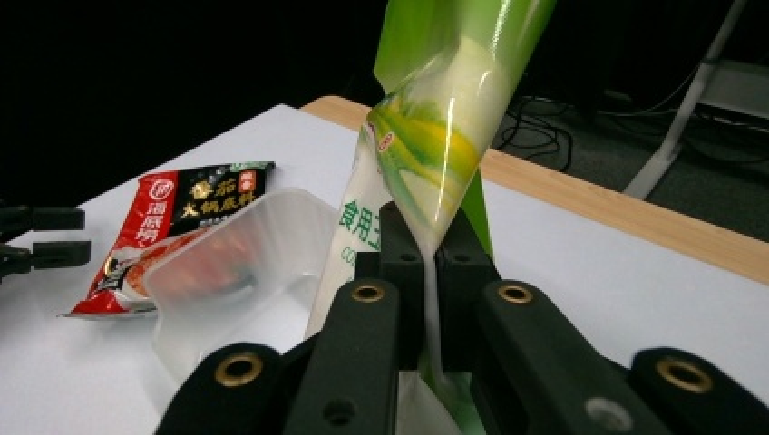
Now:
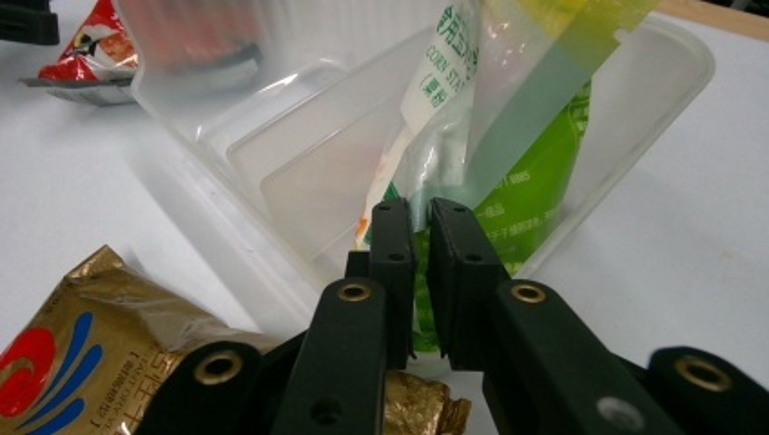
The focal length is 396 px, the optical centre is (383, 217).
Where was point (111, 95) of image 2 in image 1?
[131, 315]
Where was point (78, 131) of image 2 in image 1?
[101, 346]
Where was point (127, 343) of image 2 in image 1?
out of view
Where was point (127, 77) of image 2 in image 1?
[147, 308]
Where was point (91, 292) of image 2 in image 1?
out of view
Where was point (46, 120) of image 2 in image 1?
[74, 335]
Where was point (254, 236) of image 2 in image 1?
out of view
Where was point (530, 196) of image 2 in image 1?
out of view
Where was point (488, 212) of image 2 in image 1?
out of view
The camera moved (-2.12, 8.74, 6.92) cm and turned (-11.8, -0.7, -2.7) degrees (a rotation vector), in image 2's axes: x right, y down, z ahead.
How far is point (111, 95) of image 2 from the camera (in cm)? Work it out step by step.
Same point in image 1: (131, 315)
Lens distortion: small
Corrected for the turn = (131, 315) rotated by (11.8, 0.7, 2.7) degrees = (142, 220)
Shift in y = 220 − 95 = 125 px
Pixels from centre = 220 − 217 = 3 px
Depth = (focal length × move down − pixels from centre × move ahead) ÷ shift = (396 × 8.74 − 3 × 6.92) ÷ 125 = (3461.04 − 20.76) ÷ 125 = 3440.28 ÷ 125 = 27.5 cm
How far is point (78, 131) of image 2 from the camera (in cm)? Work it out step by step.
Same point in image 1: (101, 346)
Lens distortion: small
Corrected for the turn = (101, 346) rotated by (11.8, 0.7, 2.7) degrees = (116, 247)
Shift in y = 247 − 131 = 116 px
Pixels from centre = 247 − 217 = 30 px
Depth = (focal length × move down − pixels from centre × move ahead) ÷ shift = (396 × 8.74 − 30 × 6.92) ÷ 116 = (3461.04 − 207.6) ÷ 116 = 3253.44 ÷ 116 = 28.0 cm
